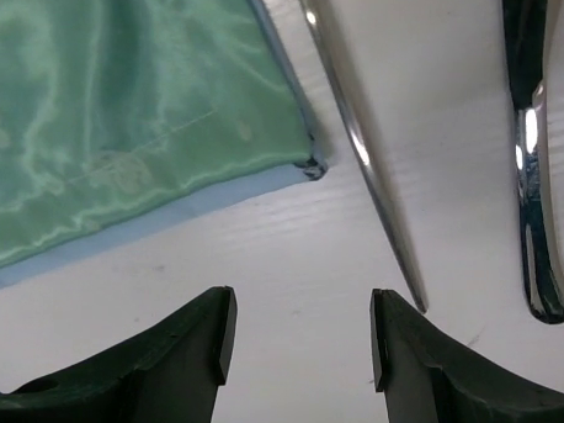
Give the depth of the spoon handle near (358, 154) relative to the camera.
(a) 0.198 metres
(b) 0.070 metres
(c) 0.117 metres
a
How much distance lies between the knife near (531, 154) and the spoon handle near (358, 154), point to point?
(a) 0.067 metres
(b) 0.094 metres
(c) 0.133 metres
a
Please report how much more distance separates the camera from pixel (477, 257) than from the knife near (531, 154).
(a) 0.013 metres
(b) 0.008 metres
(c) 0.020 metres
(d) 0.031 metres
d
i need the depth for pixel (377, 204)
(a) 0.207 metres
(b) 0.127 metres
a
